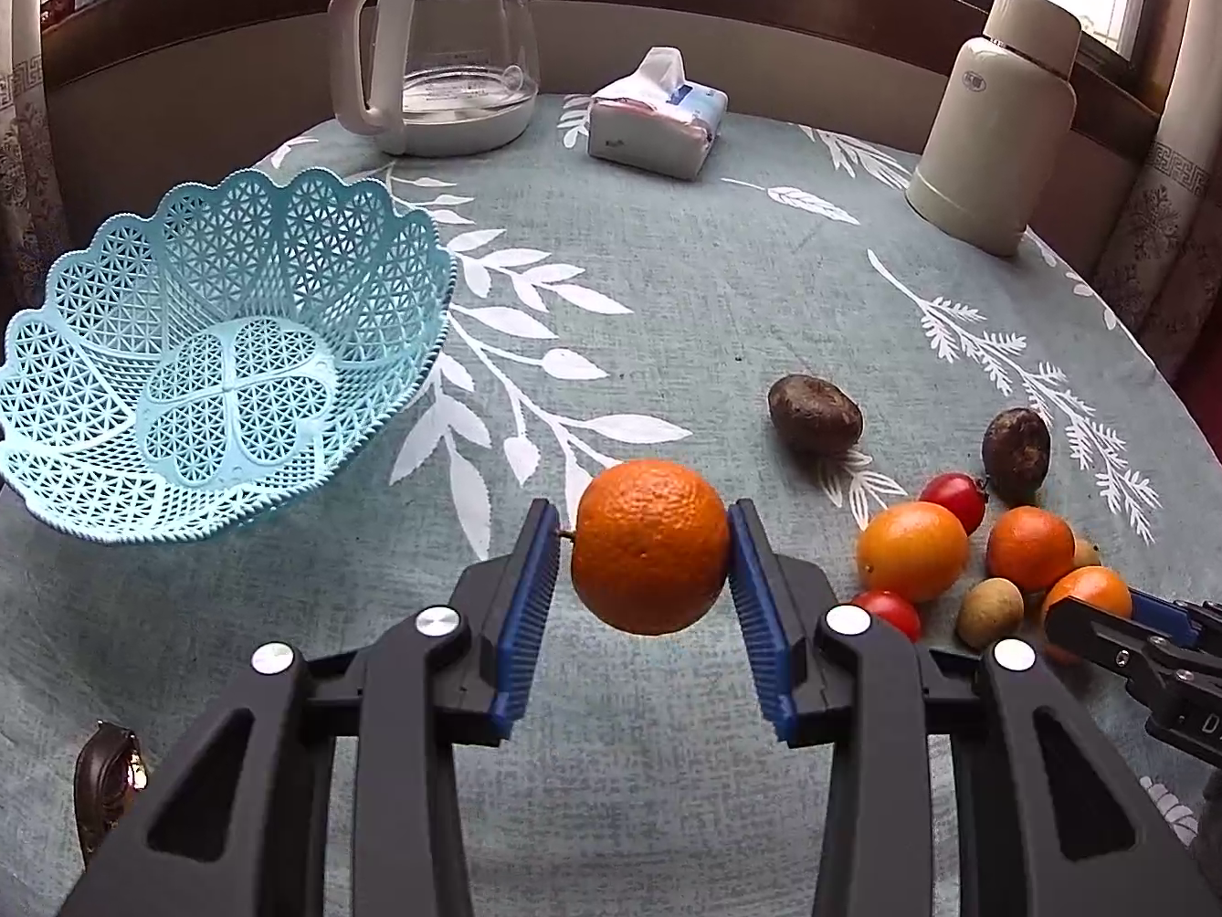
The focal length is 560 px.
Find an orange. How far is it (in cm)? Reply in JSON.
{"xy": [649, 545], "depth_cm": 9.8}
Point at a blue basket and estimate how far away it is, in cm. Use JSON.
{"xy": [215, 363], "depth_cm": 20.8}
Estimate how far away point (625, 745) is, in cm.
13.6
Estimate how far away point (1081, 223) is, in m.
0.753
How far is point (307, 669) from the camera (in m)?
0.067
